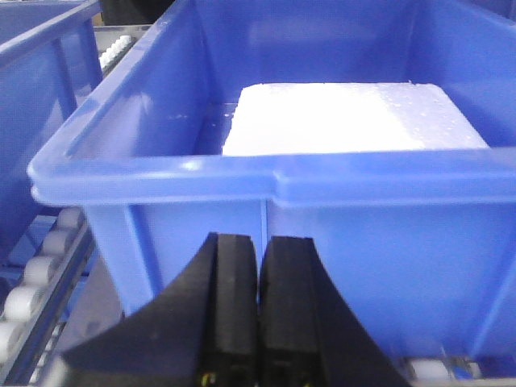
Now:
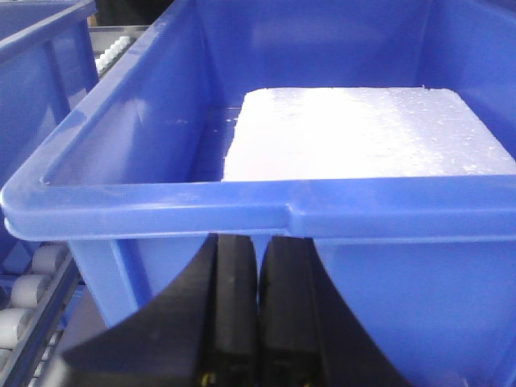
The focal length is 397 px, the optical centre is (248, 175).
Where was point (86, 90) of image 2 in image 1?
[91, 85]
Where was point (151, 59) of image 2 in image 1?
[154, 55]
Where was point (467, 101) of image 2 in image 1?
[449, 95]
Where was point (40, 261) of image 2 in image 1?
[50, 245]
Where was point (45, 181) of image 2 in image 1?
[67, 155]
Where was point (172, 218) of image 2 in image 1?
[176, 184]
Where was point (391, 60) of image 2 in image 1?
[381, 58]
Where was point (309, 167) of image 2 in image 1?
hidden
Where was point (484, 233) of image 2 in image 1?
[438, 196]
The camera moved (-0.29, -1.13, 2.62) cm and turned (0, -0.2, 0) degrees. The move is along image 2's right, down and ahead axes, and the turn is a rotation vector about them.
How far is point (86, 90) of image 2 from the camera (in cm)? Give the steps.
In image 1: (91, 85)
Lens distortion: small
Without the rotation = (91, 85) rotated by (0, 0.2, 0) degrees = (93, 85)
Disparity in x = 93 - 86 = 7 px, too small to triangulate
Depth by eye: about 52.9 cm
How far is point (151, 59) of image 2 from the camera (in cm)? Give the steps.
In image 1: (154, 55)
Lens distortion: small
Without the rotation = (154, 55) rotated by (0, 0.2, 0) degrees = (155, 55)
Disparity in x = 155 - 151 = 4 px, too small to triangulate
Depth by eye: about 31.6 cm
